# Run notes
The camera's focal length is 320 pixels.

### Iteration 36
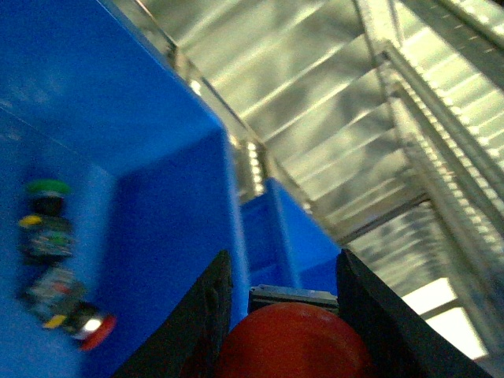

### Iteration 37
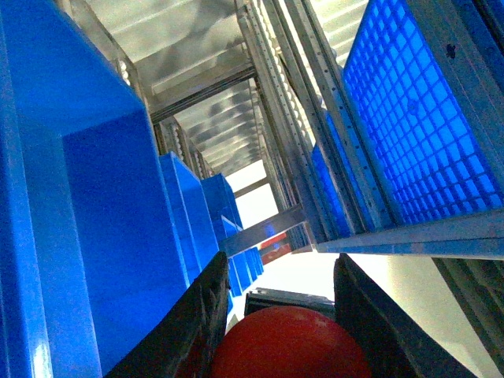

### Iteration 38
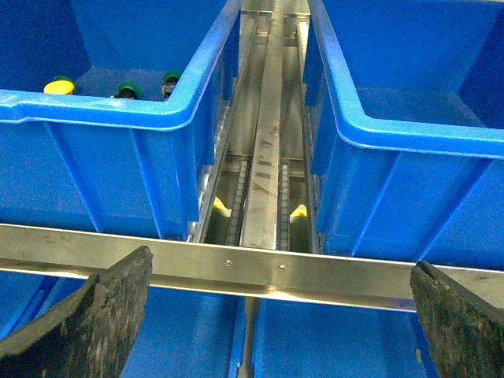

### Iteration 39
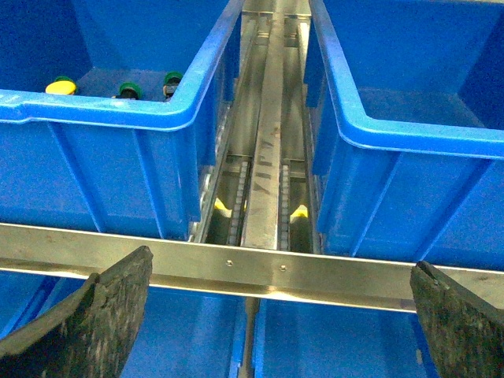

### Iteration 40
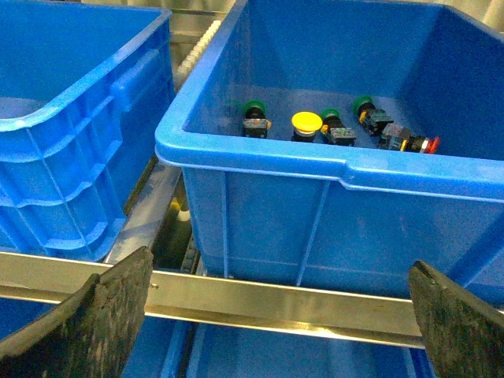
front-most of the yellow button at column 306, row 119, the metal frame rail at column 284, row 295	The metal frame rail.
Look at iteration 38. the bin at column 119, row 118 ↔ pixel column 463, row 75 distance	644 mm.
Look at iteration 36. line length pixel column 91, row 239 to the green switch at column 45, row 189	79 mm.
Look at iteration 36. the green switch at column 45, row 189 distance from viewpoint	320 mm.
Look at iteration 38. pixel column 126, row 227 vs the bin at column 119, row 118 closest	The bin at column 119, row 118.
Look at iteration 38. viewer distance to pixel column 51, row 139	230 mm.
